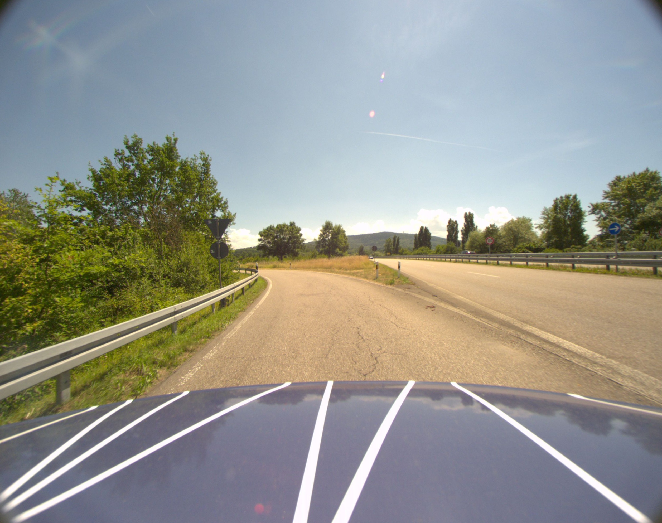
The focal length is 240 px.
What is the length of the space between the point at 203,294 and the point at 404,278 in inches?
427

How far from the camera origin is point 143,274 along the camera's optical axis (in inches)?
339

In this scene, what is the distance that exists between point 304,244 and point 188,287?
161 feet

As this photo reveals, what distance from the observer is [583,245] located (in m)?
42.6

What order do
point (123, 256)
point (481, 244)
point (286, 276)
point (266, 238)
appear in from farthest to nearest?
point (481, 244) > point (266, 238) > point (286, 276) > point (123, 256)

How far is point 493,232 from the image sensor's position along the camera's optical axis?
62.5m

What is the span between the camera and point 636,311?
5.45 m

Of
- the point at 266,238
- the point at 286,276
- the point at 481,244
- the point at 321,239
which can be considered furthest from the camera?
the point at 481,244

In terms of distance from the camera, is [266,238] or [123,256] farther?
[266,238]

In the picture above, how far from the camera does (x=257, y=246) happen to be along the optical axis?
55.8 metres

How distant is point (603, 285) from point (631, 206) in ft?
117

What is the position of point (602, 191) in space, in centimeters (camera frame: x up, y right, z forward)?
(1080, 4178, 3710)

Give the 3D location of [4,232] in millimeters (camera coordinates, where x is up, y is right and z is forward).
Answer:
(497, -5676, 4153)

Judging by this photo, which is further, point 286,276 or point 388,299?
point 286,276

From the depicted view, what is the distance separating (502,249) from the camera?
198 feet

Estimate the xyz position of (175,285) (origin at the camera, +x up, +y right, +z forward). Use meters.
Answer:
(-0.95, -6.27, 9.60)

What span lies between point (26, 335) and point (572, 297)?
43.7 feet

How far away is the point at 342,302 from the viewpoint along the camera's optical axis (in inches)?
334

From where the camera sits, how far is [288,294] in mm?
11279

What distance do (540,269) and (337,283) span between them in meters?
13.3

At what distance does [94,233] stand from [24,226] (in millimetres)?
6206

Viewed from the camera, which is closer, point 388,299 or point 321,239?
point 388,299

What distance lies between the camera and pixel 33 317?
12.6 feet
